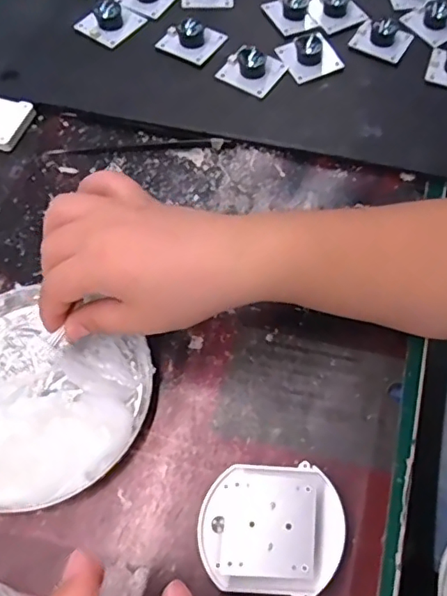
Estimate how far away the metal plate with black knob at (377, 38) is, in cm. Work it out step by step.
Opposite edges: (359, 26), (404, 54)
True span ≈ 4.4 cm
Span in the image = sqrt((404 - 359)^2 + (54 - 26)^2) = 53 px
Focal length ≈ 540 px
Distance = focal length * true span / span in the image = 540 * 4.4 / 53 = 44.8 cm
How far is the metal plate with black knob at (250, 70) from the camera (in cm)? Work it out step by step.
Opposite edges: (227, 57), (275, 84)
True span ≈ 4.3 cm
Span in the image = sqrt((275 - 227)^2 + (84 - 57)^2) = 55 px
Distance = focal length * true span / span in the image = 540 * 4.3 / 55 = 42.2 cm
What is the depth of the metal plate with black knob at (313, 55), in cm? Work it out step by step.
Opposite edges: (288, 69), (332, 46)
True span ≈ 4.0 cm
Span in the image = sqrt((332 - 288)^2 + (69 - 46)^2) = 50 px
Distance = focal length * true span / span in the image = 540 * 4.0 / 50 = 43.2 cm
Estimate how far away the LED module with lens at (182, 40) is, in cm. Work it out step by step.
Opposite edges: (168, 28), (215, 53)
True span ≈ 4.3 cm
Span in the image = sqrt((215 - 168)^2 + (53 - 28)^2) = 53 px
Distance = focal length * true span / span in the image = 540 * 4.3 / 53 = 43.8 cm
